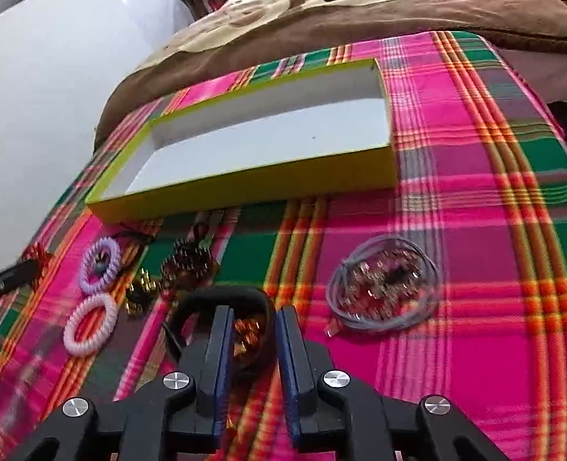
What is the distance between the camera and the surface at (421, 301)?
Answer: Its depth is about 149 millimeters.
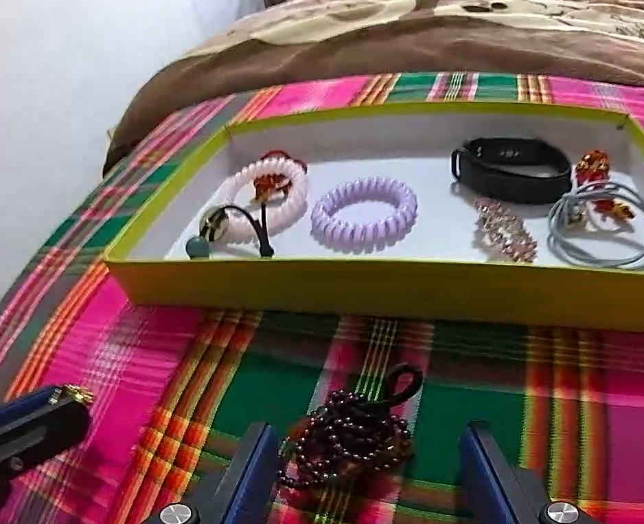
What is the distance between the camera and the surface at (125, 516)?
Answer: Its depth is about 128 millimeters.
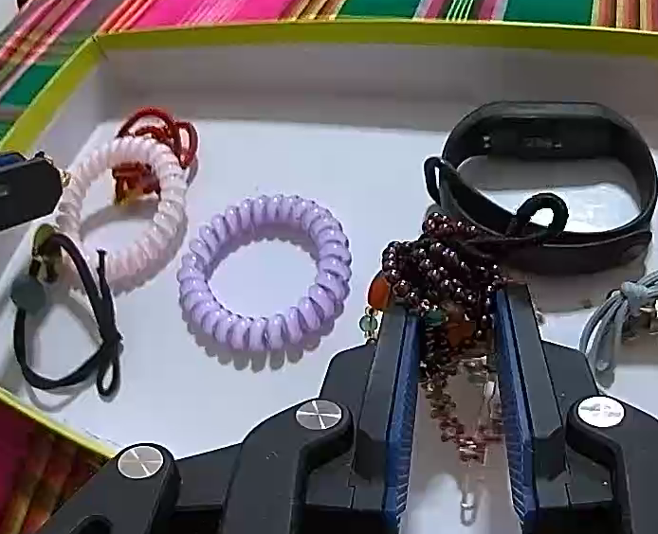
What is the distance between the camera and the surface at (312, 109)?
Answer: Its depth is about 211 millimeters.
